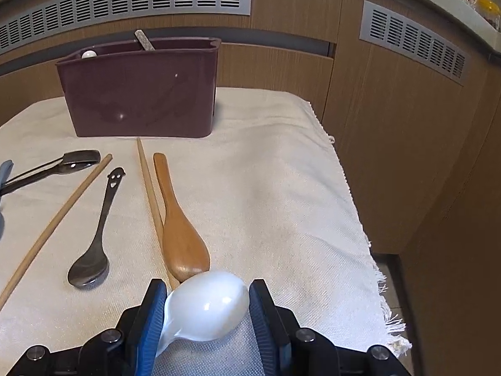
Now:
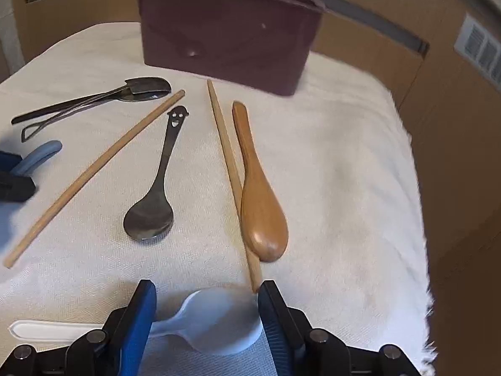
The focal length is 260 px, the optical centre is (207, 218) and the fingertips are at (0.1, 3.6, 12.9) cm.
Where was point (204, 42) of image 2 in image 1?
[125, 105]
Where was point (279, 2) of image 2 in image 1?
[176, 53]
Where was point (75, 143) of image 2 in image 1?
[26, 217]
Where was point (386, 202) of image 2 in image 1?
[309, 203]
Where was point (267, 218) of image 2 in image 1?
[184, 248]
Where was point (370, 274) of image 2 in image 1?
[300, 270]
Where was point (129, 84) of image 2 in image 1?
[65, 157]
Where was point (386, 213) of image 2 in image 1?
[310, 213]
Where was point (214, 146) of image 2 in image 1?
[141, 197]
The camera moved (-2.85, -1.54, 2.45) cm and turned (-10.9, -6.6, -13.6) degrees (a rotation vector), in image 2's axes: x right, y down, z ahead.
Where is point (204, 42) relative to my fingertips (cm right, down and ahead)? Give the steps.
Match in image 1: (125, 105)
Lens distortion: too large to triangulate
Depth ≈ 22.1 cm
Right of the camera ≈ -0.2 cm
Down from the camera ≈ -18.0 cm
Offset = (right, down, depth) - fingertips = (-0.2, -18.0, 22.1) - (0.1, 3.6, 12.9) = (-0.3, -21.6, 9.2) cm
Between the fingers? no
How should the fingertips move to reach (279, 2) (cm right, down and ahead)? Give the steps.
Match in image 1: (176, 53)
Lens distortion: too large to triangulate
Depth ≈ 15.8 cm
Right of the camera ≈ 6.2 cm
Down from the camera ≈ -18.5 cm
Offset = (right, down, depth) - fingertips = (6.2, -18.5, 15.8) - (0.1, 3.6, 12.9) = (6.1, -22.1, 2.9) cm
Between the fingers? no
